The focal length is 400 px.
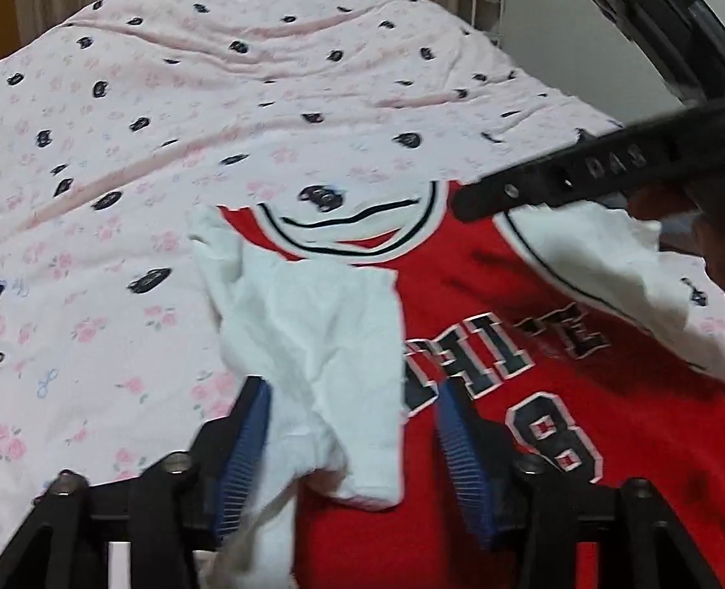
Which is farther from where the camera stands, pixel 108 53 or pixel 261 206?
pixel 108 53

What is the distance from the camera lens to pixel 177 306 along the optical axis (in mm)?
202

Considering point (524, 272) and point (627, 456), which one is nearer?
point (627, 456)

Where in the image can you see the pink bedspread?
(89,173)

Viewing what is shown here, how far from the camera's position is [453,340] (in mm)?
186

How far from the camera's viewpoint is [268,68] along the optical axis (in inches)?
23.78

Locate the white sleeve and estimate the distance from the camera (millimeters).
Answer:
(322,341), 166 millimeters

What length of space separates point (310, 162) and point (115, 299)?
0.200 metres

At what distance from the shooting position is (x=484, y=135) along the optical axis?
43.5 centimetres

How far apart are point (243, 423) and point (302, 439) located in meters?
0.030

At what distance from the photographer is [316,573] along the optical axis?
10.7 cm

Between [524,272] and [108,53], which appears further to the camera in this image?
[108,53]

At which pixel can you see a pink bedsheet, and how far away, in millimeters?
(154, 121), 487 millimeters

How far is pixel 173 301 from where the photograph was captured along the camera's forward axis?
0.676 feet

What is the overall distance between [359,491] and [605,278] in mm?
218

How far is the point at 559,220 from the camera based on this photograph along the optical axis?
0.275 m

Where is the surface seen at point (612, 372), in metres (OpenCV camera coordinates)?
(0.126, 0.039, 0.168)

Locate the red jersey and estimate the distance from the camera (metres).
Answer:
[574, 419], 0.151 metres

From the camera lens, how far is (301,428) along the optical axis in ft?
0.399

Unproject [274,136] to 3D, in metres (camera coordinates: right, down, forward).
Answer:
(-0.090, -0.163, 0.377)

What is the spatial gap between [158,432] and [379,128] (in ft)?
1.216
